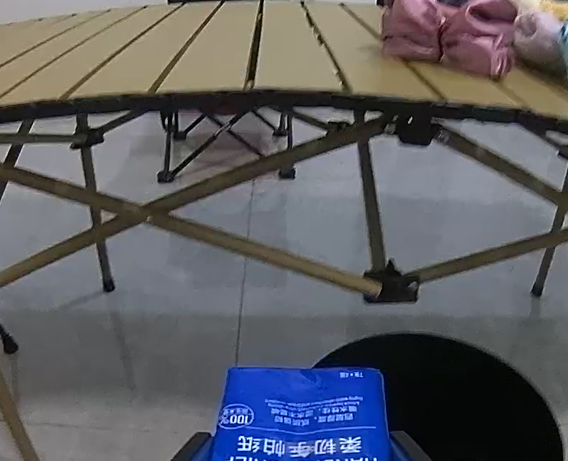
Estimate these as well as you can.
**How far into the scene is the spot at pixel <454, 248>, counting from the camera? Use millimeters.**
That's 1094 millimeters.

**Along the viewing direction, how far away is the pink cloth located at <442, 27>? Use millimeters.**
It's 381 millimeters away.

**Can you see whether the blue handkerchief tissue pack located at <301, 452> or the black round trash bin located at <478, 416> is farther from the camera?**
The black round trash bin is farther.

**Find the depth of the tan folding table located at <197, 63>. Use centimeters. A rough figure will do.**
The tan folding table located at <197, 63> sits about 38 centimeters away.

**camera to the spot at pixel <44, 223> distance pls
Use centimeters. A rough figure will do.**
The depth is 116 centimeters.

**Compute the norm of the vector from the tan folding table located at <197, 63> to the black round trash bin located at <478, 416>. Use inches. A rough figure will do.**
15 inches

